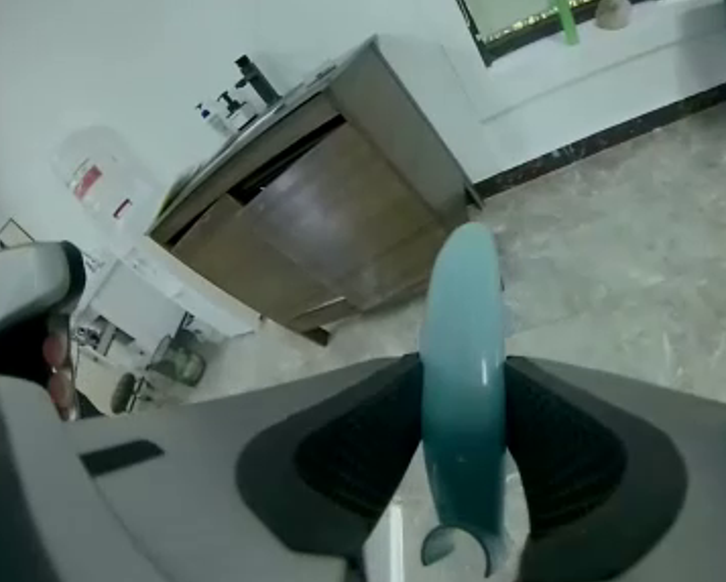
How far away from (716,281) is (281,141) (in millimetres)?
1115

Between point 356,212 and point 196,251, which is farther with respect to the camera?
point 196,251

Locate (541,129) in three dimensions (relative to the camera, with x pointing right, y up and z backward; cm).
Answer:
(63.6, 58.8, -89.2)

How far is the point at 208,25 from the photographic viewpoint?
2.754ft

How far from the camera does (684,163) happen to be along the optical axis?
0.610m

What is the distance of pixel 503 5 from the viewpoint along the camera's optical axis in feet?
2.288

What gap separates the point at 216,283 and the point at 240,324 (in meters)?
0.796

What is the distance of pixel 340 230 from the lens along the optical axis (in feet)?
2.559

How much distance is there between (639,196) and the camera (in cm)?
70.5

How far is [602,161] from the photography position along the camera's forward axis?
0.868m

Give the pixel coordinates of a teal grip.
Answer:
(462, 373)

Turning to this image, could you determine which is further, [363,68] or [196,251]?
[196,251]

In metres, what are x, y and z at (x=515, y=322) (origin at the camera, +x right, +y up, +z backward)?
(0.442, -0.109, -0.850)

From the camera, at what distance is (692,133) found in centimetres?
61.0

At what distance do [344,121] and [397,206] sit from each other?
0.232 m

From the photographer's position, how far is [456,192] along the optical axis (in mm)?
952

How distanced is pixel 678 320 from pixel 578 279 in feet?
1.006
